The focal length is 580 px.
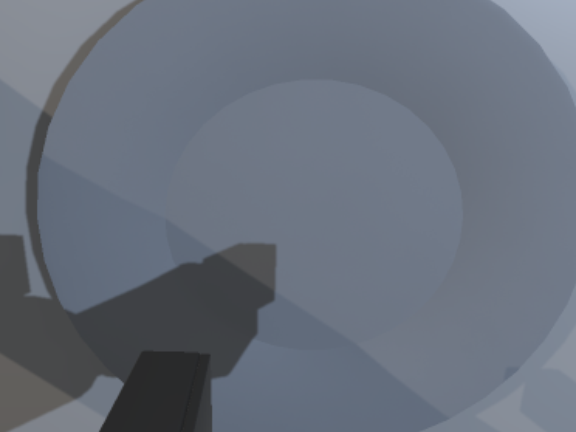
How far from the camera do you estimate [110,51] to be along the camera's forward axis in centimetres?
17.7

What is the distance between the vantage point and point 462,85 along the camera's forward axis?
0.184 meters

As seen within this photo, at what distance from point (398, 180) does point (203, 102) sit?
7.2cm

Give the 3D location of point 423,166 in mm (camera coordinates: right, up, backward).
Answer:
(47, 18, -202)

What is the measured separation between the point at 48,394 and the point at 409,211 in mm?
168

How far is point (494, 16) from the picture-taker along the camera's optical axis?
17.1 cm

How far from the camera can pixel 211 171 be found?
20.4 centimetres

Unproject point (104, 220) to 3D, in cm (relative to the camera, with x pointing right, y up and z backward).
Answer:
(-6.4, -0.1, -20.5)

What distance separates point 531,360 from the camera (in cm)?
24.1

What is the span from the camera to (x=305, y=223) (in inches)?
8.35

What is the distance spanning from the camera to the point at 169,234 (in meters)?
0.215

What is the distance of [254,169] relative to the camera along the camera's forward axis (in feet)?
0.669
